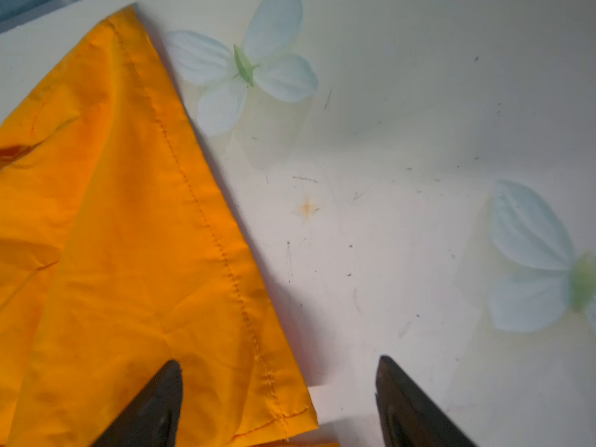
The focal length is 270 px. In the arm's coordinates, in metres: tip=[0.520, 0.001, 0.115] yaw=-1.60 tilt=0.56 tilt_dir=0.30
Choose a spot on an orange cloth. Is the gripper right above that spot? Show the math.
Orange cloth: at (71, 269)
Going straight down, the gripper lands at: (297, 299)
Gap right in the image ≈ -0.154 m
Gap up in the image ≈ 0.021 m
Image right, in the arm's axes = (cos(yaw), sin(yaw)) = (cos(-1.60), sin(-1.60)) = (-0.029, -1.000)
Image up, in the arm's axes = (-sin(yaw), cos(yaw)) = (1.000, -0.029)
Move = gap right · image right + gap up · image up = -0.154 · (-0.029, -1.000) + 0.021 · (1.000, -0.029) = (0.025, 0.153) m
New position = tip + move = (0.520, 0.001) + (0.025, 0.153) = (0.545, 0.154) m
Length of the move = √(0.025² + 0.153²) = 0.155 m
Lined up (within 0.02 m)? 0.155 ≥ 0.02, so no
